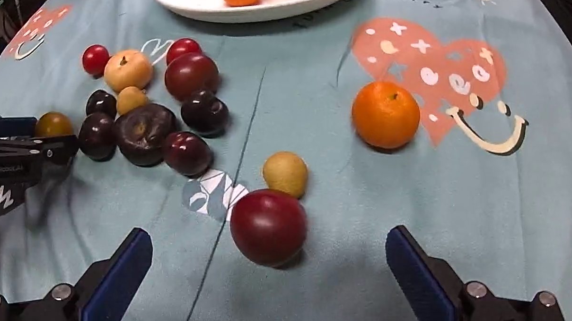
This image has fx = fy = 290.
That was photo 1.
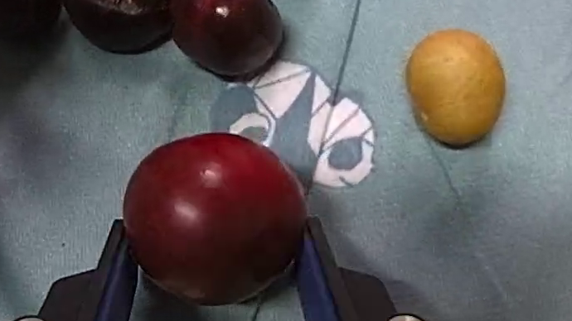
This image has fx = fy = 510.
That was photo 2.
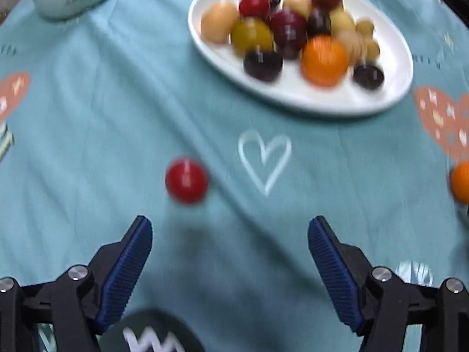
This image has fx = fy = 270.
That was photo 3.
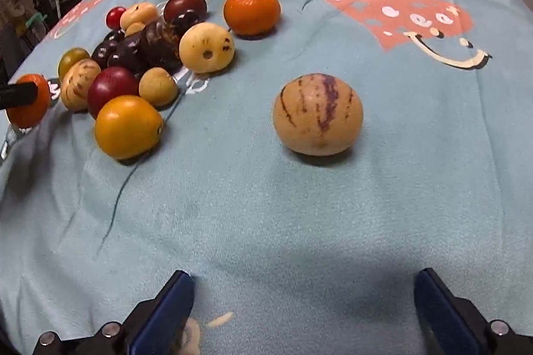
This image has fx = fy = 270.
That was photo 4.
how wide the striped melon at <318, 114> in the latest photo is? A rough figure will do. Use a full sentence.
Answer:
The real width of the striped melon at <318, 114> in the latest photo is roughly 4 centimeters.
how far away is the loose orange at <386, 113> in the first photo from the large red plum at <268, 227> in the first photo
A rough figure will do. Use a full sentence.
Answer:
A string stretched from the large red plum at <268, 227> in the first photo to the loose orange at <386, 113> in the first photo would measure 9 centimeters.
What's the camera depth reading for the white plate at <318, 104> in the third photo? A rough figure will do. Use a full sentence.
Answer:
The white plate at <318, 104> in the third photo lies at roughly 20 centimeters from the camera.
